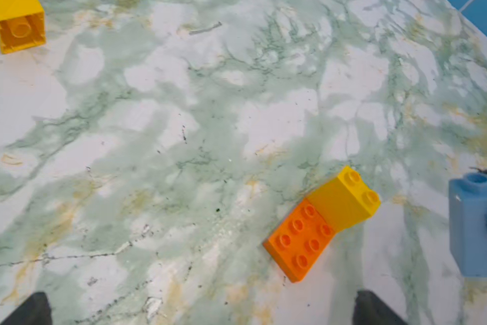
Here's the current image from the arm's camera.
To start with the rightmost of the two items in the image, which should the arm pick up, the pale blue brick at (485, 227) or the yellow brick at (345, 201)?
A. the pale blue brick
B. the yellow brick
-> A
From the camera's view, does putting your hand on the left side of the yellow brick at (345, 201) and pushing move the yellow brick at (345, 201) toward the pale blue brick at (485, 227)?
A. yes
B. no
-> A
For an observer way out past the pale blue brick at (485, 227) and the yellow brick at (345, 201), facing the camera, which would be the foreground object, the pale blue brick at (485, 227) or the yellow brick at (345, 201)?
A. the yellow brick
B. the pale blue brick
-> A
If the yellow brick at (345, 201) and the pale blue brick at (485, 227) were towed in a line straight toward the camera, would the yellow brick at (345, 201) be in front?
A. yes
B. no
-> B
